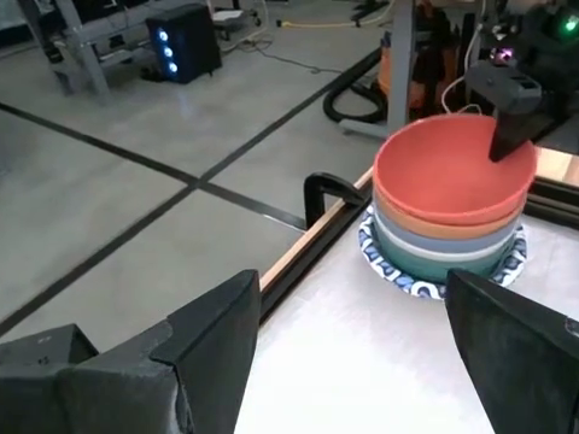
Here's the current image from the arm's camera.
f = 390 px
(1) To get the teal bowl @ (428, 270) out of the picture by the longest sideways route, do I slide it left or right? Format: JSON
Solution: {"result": "left"}
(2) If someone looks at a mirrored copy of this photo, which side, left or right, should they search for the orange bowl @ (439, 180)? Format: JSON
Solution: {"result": "left"}
